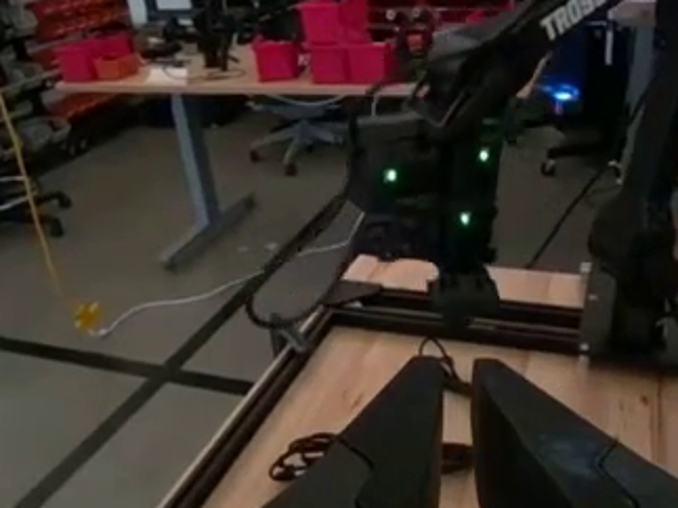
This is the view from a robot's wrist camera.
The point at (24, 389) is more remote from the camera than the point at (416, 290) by five feet.
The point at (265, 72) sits eight feet from the camera.
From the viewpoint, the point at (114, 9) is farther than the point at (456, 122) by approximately fifteen feet.
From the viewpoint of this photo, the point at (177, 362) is eight feet away.
